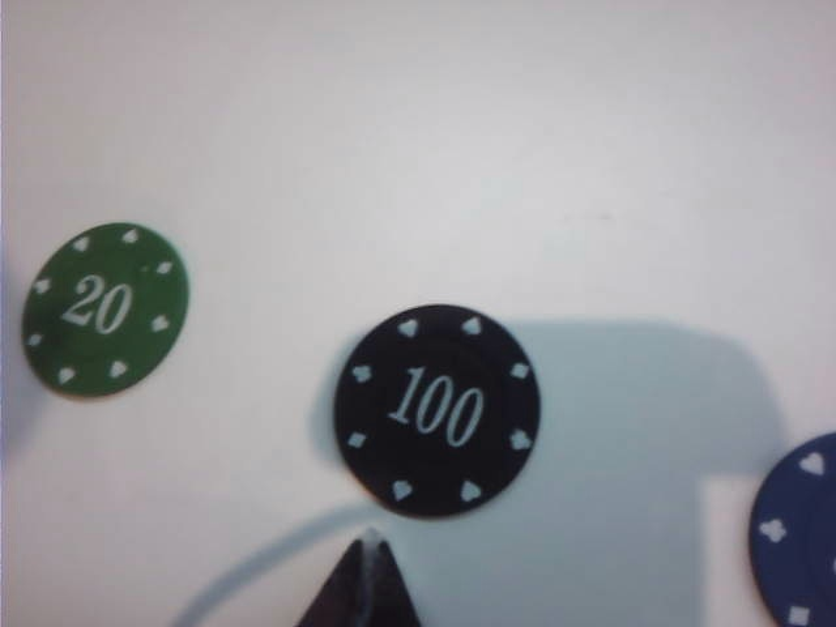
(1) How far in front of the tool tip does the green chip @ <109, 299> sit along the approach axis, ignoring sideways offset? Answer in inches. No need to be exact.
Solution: About 2 in
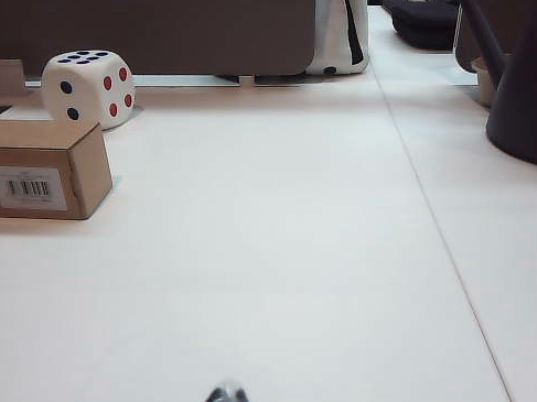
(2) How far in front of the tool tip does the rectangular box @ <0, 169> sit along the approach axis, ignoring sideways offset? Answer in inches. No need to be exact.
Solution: About 12 in
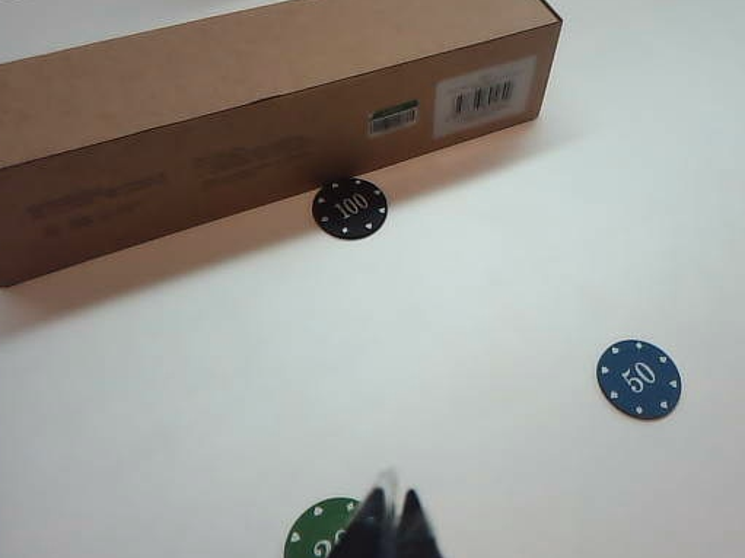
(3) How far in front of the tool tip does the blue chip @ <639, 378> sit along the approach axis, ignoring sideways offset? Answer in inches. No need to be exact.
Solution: About 7 in
